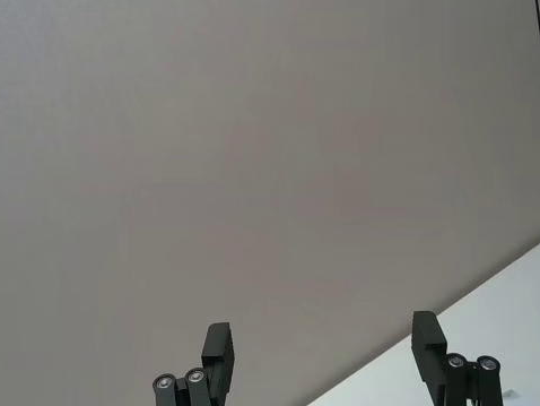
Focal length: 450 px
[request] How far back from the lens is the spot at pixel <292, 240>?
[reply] 0.375 m
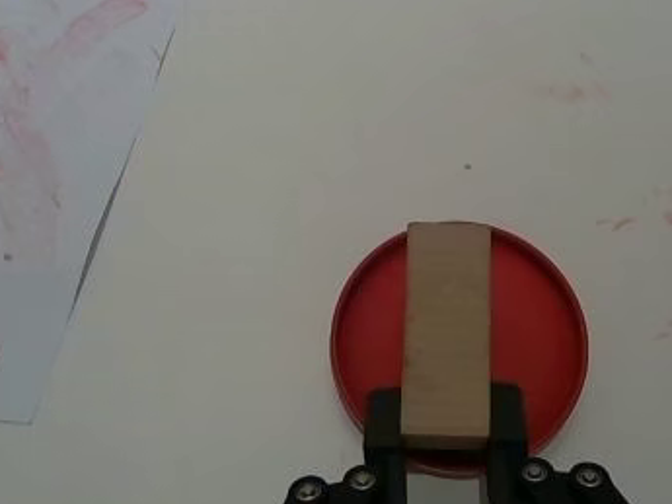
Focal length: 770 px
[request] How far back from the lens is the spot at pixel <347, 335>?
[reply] 0.203 m
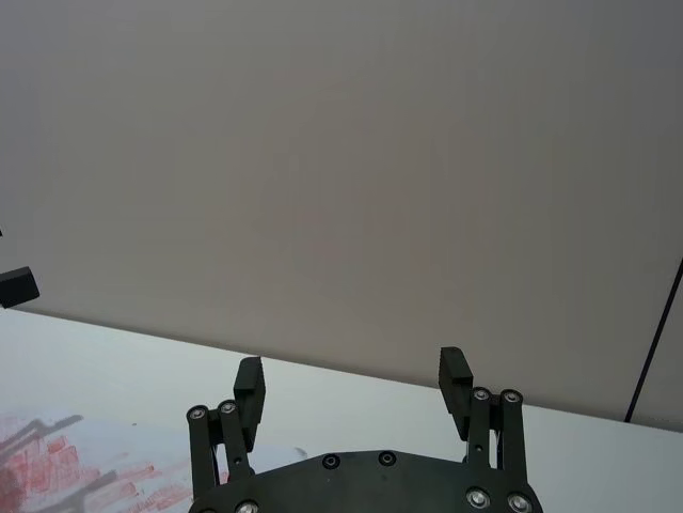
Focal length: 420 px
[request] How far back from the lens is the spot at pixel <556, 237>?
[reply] 0.374 m
